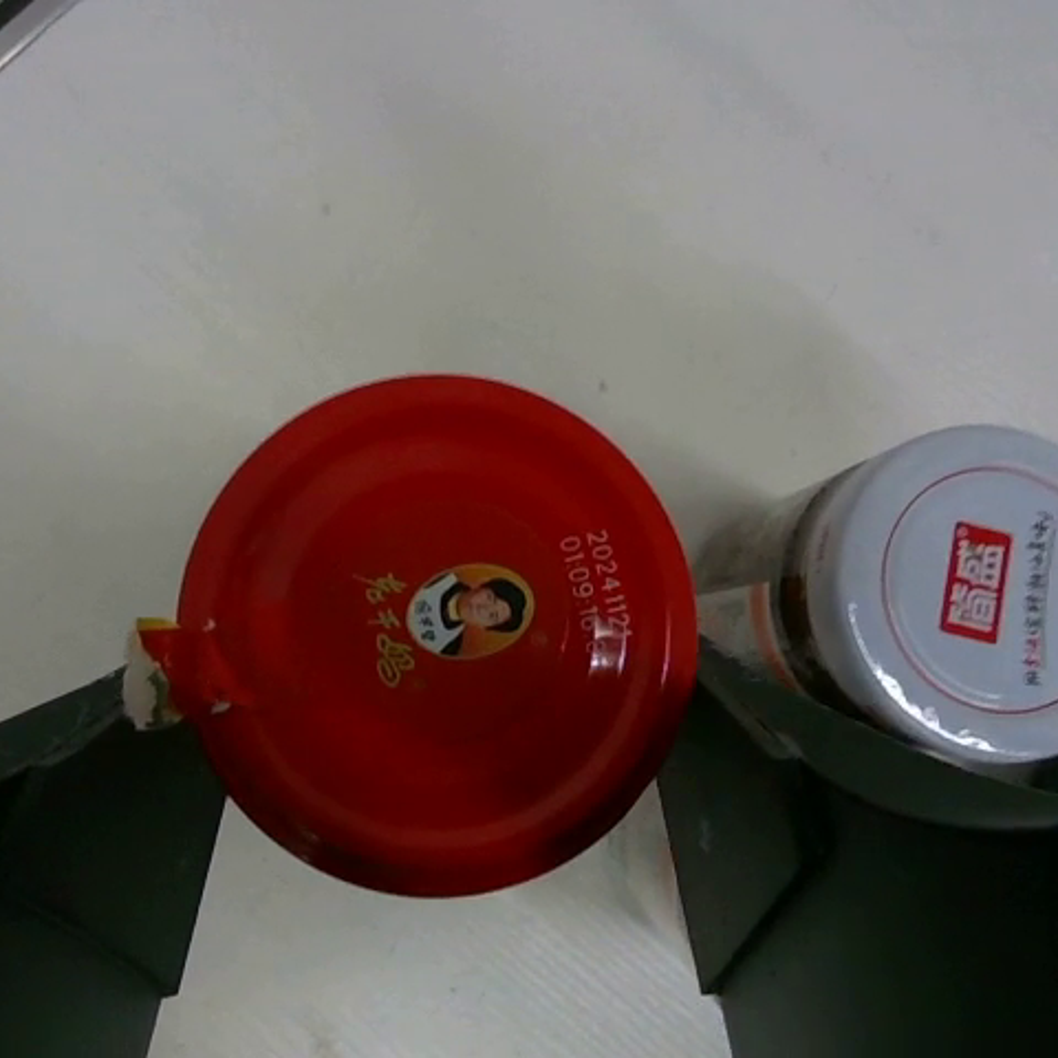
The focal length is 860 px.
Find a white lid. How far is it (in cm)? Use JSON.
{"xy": [981, 585], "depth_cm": 15.3}
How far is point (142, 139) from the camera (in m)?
0.258
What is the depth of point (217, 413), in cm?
24.8
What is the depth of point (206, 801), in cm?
13.0
